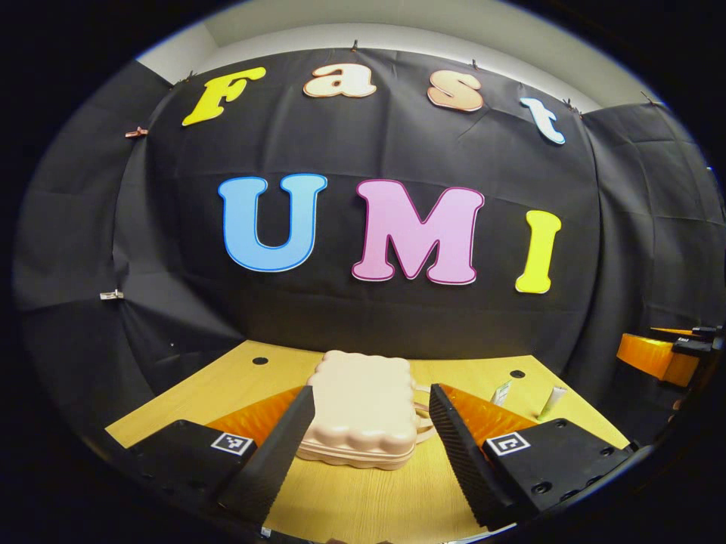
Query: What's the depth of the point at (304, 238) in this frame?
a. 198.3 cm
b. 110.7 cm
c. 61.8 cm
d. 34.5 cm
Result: c
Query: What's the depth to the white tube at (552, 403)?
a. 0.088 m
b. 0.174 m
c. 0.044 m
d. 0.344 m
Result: d
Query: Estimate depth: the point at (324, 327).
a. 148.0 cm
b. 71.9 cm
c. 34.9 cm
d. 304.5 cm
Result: b
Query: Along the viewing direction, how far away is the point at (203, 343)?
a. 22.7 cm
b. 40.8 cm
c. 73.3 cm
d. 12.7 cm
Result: c
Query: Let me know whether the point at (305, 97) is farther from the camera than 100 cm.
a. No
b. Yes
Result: a
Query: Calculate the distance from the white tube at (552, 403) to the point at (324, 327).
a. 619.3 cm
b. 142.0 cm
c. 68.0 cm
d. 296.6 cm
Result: c
